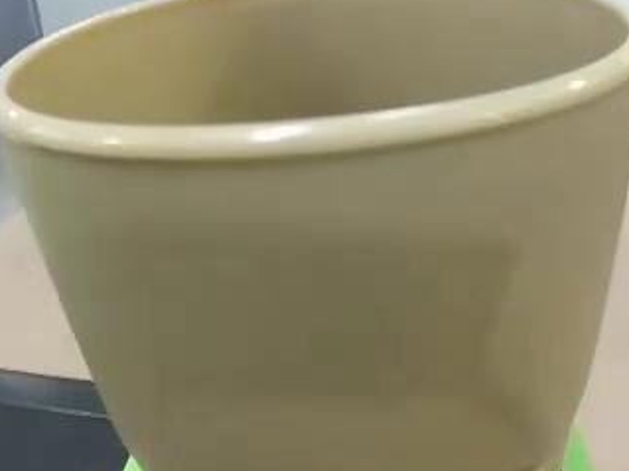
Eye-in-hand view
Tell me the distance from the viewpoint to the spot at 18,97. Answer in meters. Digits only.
0.083
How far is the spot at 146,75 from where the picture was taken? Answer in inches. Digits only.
4.5
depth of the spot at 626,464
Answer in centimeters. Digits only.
28.8
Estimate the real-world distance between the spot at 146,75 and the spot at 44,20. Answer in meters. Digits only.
4.354
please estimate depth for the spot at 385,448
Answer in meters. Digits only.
0.074
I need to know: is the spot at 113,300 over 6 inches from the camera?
no
